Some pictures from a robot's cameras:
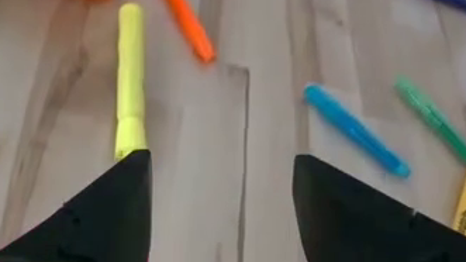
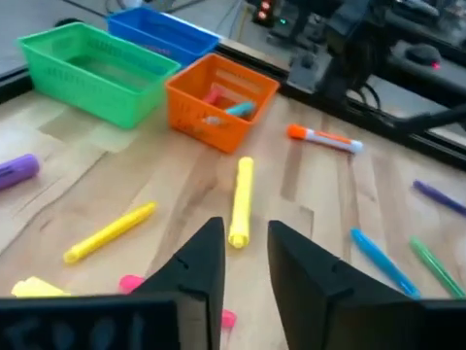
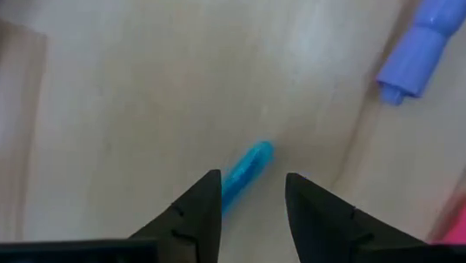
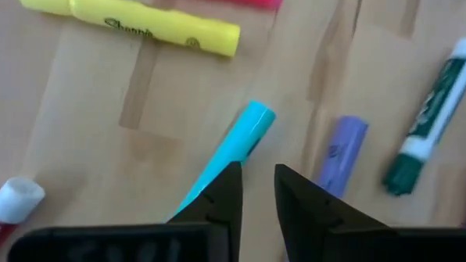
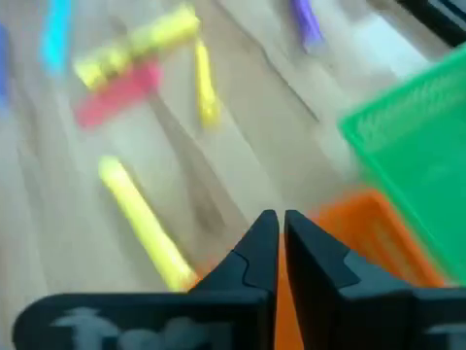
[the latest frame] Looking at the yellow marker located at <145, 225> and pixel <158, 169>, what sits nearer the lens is the yellow marker located at <145, 225>.
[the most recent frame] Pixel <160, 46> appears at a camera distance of 0.298 m.
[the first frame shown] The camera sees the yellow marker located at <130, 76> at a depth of 0.281 m.
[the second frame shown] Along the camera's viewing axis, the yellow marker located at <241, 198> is 0.314 m out.
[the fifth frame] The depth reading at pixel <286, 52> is 0.277 m.
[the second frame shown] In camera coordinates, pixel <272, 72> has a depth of 0.610 m.
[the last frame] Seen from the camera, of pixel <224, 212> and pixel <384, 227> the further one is pixel <224, 212>.
